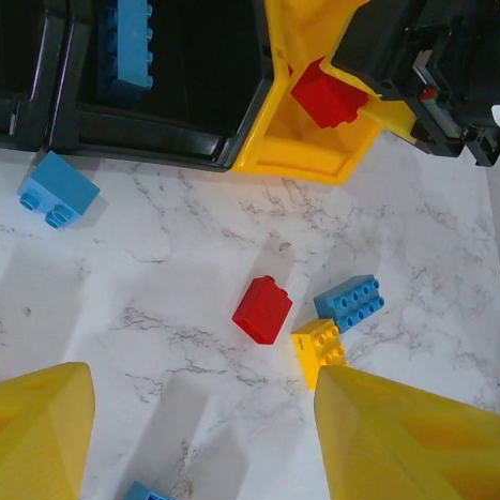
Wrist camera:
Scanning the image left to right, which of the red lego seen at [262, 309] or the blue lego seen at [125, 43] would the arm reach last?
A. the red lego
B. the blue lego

A

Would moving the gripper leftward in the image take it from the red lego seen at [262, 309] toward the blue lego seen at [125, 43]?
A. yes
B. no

A

